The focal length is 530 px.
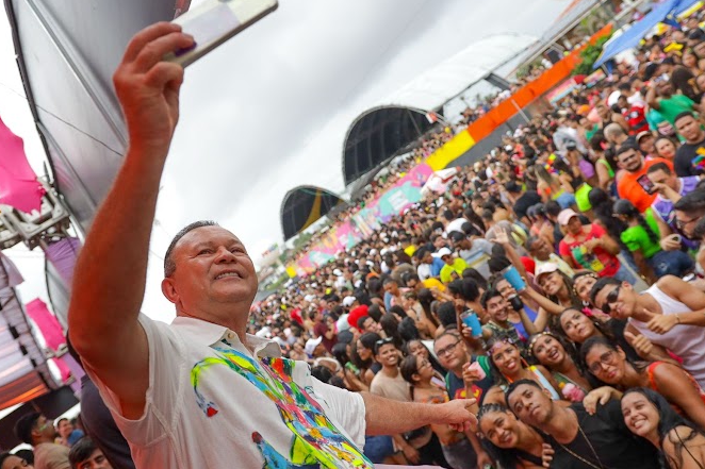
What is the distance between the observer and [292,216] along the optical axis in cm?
4480

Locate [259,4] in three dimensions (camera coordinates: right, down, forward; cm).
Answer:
(-15, -36, 84)

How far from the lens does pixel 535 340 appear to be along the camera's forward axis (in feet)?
10.9

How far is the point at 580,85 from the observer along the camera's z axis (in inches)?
699

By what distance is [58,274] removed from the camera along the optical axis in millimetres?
6411

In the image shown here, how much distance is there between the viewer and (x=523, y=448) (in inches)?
112

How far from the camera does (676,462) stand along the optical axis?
218 cm

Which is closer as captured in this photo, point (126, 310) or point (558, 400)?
point (126, 310)

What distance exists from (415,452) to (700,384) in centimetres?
187

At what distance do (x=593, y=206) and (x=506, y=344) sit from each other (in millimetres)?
2786

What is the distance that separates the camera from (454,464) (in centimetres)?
360

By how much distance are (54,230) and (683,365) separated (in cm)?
562

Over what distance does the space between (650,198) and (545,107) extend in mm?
16827

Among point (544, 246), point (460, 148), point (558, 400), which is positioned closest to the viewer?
point (558, 400)

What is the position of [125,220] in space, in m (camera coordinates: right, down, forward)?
(-0.36, -0.02, 0.83)

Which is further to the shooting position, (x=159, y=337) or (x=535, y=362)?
(x=535, y=362)

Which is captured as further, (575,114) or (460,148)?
(460,148)

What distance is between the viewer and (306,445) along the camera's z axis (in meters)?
1.18

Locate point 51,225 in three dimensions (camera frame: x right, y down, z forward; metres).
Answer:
(-3.06, -0.09, 5.40)

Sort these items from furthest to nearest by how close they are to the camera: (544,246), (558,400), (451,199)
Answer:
(451,199) > (544,246) > (558,400)

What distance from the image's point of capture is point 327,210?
43746 millimetres

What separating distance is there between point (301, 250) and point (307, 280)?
329 inches

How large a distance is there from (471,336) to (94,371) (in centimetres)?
356
